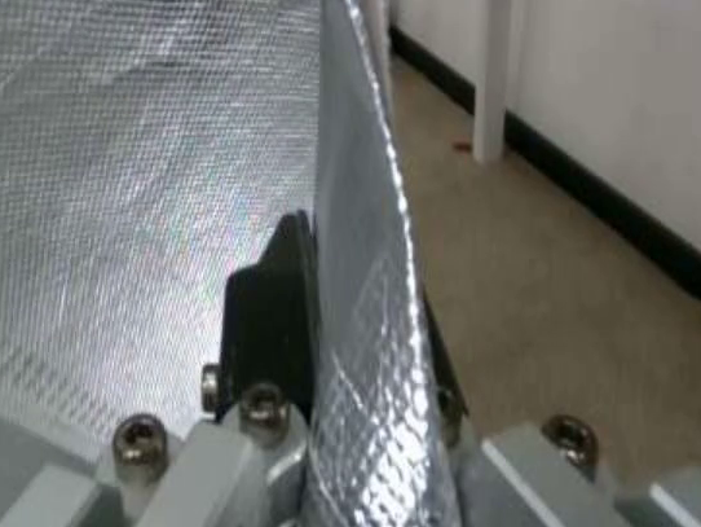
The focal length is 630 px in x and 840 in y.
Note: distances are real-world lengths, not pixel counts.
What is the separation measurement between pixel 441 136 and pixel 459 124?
0.182 feet

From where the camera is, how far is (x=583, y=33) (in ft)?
3.460

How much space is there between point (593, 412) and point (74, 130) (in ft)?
2.507

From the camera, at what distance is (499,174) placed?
1200 mm

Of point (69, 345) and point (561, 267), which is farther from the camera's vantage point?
point (561, 267)

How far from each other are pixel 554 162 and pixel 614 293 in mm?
258

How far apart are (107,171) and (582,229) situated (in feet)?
3.312

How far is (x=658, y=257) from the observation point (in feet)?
3.310

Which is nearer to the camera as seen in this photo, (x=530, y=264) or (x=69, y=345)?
(x=69, y=345)

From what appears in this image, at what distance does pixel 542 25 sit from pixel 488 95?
125mm

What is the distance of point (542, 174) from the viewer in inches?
47.10

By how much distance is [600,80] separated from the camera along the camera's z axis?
1048 millimetres

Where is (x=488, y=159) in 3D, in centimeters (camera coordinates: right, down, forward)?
(25.4, -14.8, 123.3)

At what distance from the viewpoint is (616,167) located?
1.057m

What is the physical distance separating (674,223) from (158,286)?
961 millimetres

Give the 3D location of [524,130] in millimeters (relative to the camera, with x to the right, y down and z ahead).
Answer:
(317, -187, 1219)

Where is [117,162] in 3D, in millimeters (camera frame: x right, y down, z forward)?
(-66, -21, 168)

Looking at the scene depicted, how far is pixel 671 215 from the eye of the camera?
38.68 inches

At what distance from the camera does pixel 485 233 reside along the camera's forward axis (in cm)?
107.6

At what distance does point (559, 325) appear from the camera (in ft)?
3.034

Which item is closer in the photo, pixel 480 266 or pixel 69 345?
pixel 69 345
